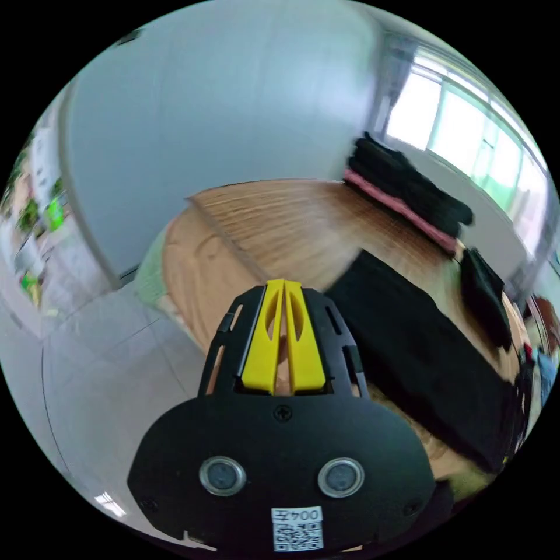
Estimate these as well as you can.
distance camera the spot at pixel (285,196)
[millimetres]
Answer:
535
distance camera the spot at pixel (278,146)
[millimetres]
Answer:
1430
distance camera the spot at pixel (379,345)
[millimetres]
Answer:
243
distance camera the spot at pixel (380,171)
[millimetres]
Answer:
736
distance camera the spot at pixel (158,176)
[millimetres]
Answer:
855
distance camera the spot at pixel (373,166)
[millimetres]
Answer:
747
